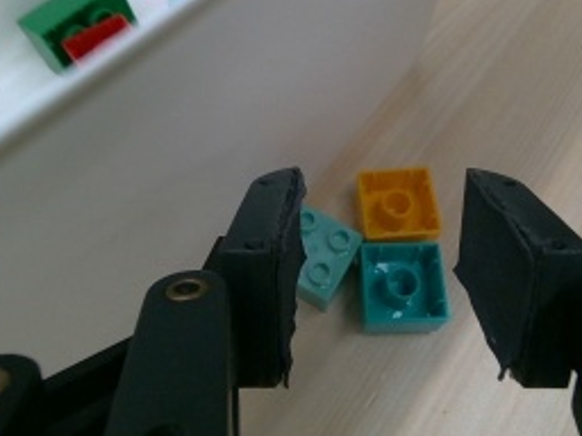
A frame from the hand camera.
<question>Could you tell me whether the square teal plastic brick near 403,273 would fit into a gap 80 millimetres wide?</question>
<answer>yes</answer>
<question>what is distance of the square teal plastic brick near 403,273 to the camera
I need it in mm.</question>
<answer>198</answer>
